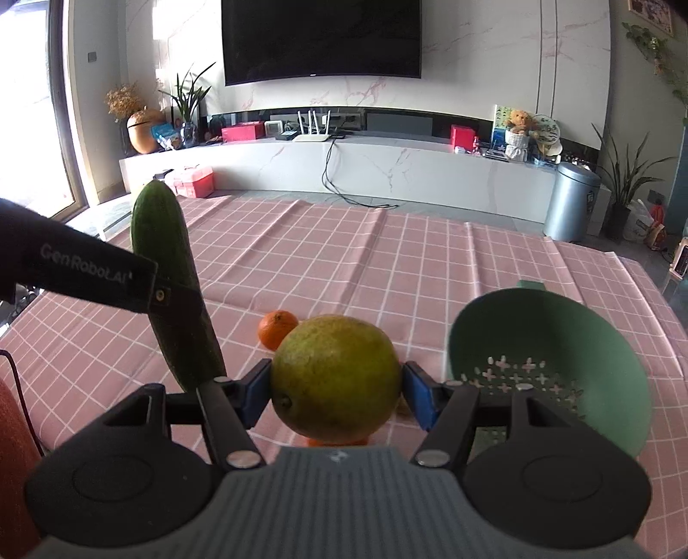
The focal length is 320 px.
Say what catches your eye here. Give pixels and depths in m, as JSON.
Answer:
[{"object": "yellow-green pear", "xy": [338, 378], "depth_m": 0.109}, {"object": "grey bin", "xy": [569, 207], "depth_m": 1.220}, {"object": "green colander", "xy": [554, 361], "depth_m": 0.275}, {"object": "white marble bench", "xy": [387, 166], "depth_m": 1.611}]

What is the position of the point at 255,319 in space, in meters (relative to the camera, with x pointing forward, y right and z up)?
(0.364, -0.096, -0.034)

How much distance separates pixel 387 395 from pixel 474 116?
1892 mm

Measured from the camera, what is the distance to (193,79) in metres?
1.70

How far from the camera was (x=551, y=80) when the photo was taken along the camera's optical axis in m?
1.23

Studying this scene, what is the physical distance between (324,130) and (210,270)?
158.8 cm

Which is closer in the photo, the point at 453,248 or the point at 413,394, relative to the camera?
the point at 413,394

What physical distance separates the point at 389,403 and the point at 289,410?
1.49 inches

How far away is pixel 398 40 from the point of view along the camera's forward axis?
4.242 ft

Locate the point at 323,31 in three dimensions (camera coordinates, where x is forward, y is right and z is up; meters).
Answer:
(1.345, -0.087, 1.417)

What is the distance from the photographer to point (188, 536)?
0.110 feet

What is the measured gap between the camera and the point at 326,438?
4.51 inches

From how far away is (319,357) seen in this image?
0.11 meters

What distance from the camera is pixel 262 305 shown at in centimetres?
38.0

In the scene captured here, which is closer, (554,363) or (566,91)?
(554,363)

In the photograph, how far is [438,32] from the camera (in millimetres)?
1271

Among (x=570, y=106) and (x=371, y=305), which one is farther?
(x=570, y=106)

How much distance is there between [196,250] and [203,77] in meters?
1.97
